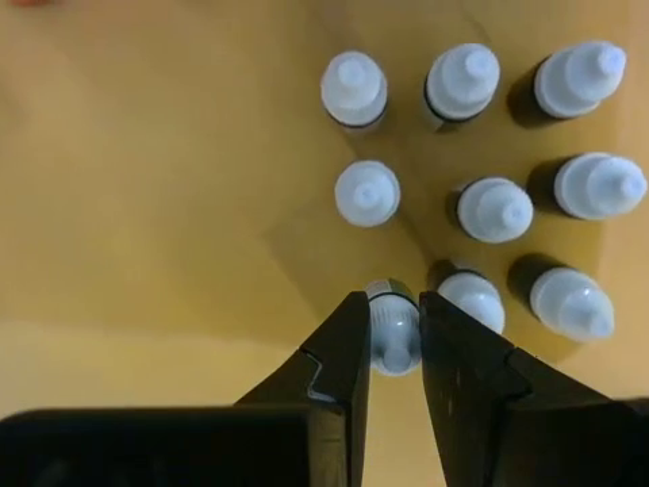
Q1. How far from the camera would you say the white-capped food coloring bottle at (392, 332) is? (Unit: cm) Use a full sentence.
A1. The camera sees the white-capped food coloring bottle at (392, 332) at a depth of 10.3 cm.

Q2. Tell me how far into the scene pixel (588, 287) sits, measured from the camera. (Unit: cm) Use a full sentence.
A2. From the viewpoint of this photo, pixel (588, 287) is 10.7 cm away.

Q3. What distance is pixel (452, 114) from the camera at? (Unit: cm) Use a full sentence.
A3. The camera is separated from pixel (452, 114) by 11.5 cm.

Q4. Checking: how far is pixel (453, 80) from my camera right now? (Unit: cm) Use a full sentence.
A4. Seen from the camera, pixel (453, 80) lies at a depth of 10.4 cm.

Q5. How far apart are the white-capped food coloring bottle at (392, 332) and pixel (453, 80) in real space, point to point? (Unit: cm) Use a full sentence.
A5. The direct distance between the white-capped food coloring bottle at (392, 332) and pixel (453, 80) works out to 6.2 cm.

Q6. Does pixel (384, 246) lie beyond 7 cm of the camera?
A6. yes

